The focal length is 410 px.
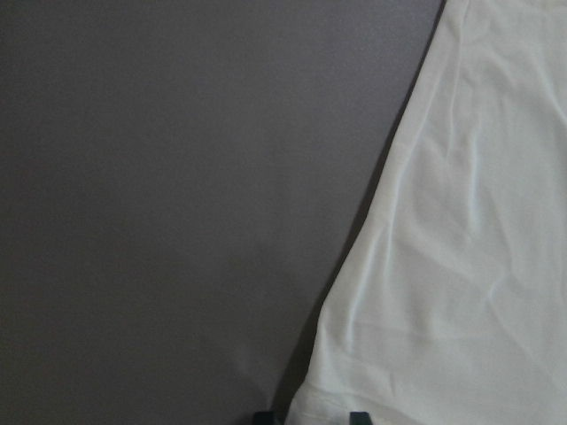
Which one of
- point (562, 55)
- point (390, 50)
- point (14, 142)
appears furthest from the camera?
point (562, 55)

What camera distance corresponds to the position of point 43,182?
12.8 cm

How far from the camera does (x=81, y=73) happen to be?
0.132 m

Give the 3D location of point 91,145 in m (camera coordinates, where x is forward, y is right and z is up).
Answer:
(0.133, -0.062, 0.022)

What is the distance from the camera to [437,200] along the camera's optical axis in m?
0.177

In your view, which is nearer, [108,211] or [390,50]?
[108,211]

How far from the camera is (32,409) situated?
127 millimetres

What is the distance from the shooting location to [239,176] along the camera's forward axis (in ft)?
0.488

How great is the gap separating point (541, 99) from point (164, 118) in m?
0.174

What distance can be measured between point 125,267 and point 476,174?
15.0cm

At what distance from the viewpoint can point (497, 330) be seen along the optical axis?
0.186 metres

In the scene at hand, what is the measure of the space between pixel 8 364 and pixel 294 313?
3.69 inches

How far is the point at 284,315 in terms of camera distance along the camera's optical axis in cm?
15.5

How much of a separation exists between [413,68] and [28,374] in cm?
17.9

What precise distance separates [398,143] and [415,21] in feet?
0.174

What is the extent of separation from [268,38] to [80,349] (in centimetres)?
12.5

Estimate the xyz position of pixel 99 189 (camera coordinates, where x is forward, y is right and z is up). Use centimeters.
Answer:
(13.3, -6.0, 0.8)

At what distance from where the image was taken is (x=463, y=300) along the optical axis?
0.180 meters

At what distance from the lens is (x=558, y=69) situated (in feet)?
0.655

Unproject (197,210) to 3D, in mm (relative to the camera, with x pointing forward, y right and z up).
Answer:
(144, -30, 2)

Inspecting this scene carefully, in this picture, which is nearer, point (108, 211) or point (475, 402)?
point (108, 211)

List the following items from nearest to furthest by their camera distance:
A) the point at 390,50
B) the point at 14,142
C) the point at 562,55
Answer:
the point at 14,142 → the point at 390,50 → the point at 562,55

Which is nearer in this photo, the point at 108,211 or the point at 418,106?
the point at 108,211
